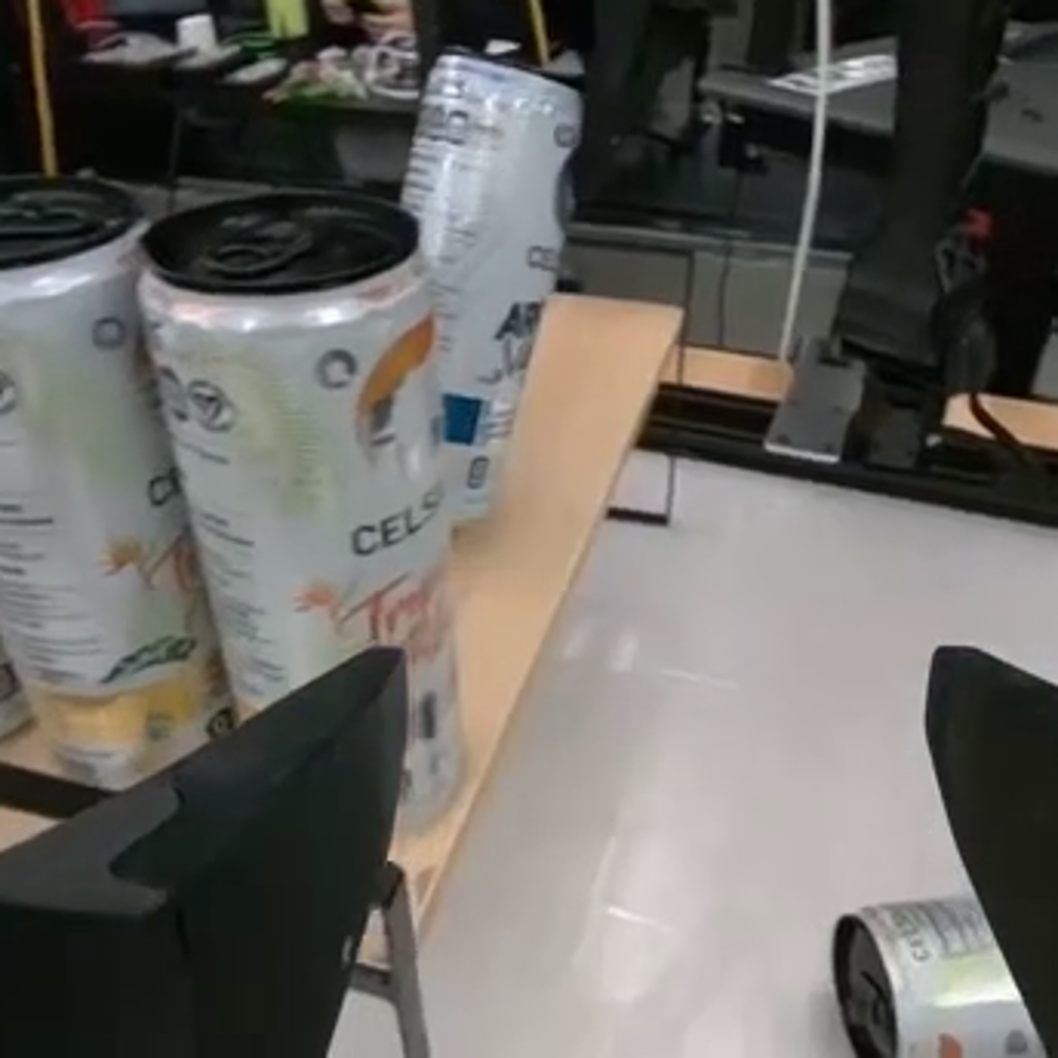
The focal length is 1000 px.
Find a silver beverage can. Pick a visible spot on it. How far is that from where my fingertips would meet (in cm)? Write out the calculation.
Where the fingertips would meet: pixel (661, 688), depth ≈ 11.0 cm
Silver beverage can: pixel (290, 321), depth ≈ 17.9 cm
Ahead = object depth − fingertip depth = 17.9 − 11.0 = 6.9 cm
Right of the fingertips ≈ -6.0 cm
Down from the fingertips ≈ -5.4 cm
Total distance = √(ahead² + right² + down²) = √(6.9² + (-6.0)² + (-5.4)²) = 10.6 cm
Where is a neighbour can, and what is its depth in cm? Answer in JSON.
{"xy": [933, 1007], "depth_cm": 32.7}
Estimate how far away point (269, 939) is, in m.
0.072
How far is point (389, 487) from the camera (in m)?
0.206
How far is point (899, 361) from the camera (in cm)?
62.0
